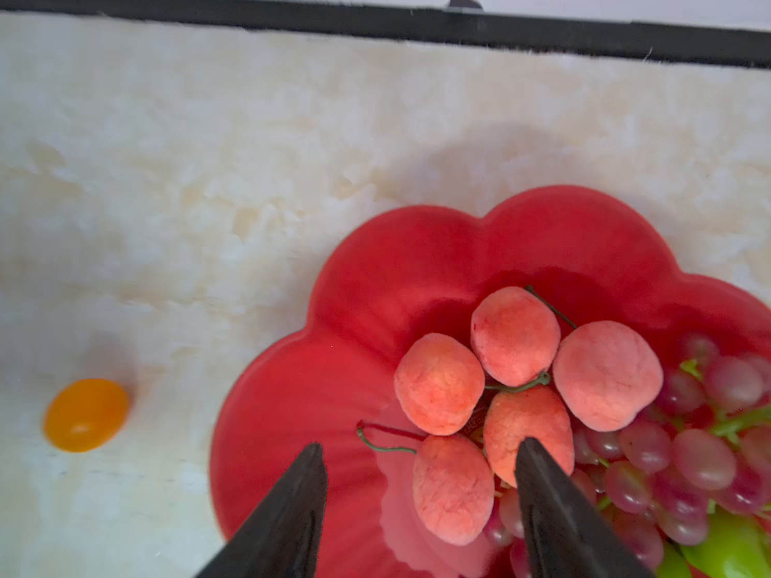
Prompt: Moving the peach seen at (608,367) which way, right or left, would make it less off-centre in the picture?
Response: left

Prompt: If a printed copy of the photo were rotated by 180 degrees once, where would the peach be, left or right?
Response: left

